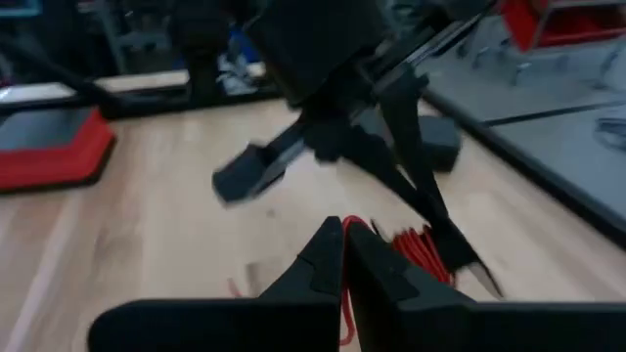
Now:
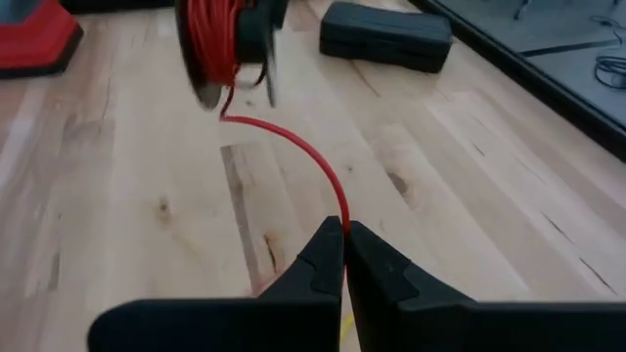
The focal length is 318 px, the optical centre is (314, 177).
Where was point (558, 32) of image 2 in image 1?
[555, 96]
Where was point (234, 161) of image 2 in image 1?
[258, 281]
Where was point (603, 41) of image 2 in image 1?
[602, 103]
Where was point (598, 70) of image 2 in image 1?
[598, 133]
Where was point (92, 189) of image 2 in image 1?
hidden
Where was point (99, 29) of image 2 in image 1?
[131, 136]
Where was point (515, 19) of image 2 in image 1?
[513, 85]
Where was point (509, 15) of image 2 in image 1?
[505, 81]
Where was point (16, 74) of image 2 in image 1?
[55, 187]
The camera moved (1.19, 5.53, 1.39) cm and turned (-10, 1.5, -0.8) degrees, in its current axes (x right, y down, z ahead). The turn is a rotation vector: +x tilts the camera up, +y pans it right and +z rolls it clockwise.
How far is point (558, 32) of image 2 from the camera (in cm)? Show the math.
In image 1: (555, 96)
Lens distortion: small
With the camera's turn undone = (555, 96) rotated by (10, -1.5, 0.8) degrees = (558, 39)
Shift in y = 39 − 32 = 7 px, too small to triangulate
Depth by eye ≈ 227.8 cm
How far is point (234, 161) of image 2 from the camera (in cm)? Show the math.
In image 1: (258, 281)
Lens distortion: small
With the camera's turn undone = (258, 281) rotated by (10, -1.5, 0.8) degrees = (251, 222)
Shift in y = 222 − 161 = 61 px
Pixels from centre = 222 − 177 = 45 px
Depth = (focal length × move down − pixels from centre × move ahead) ÷ shift = (318 × 5.53 − 45 × 1.39) ÷ 61 = (1758.54 − 62.55) ÷ 61 = 1695.99 ÷ 61 = 27.8 cm
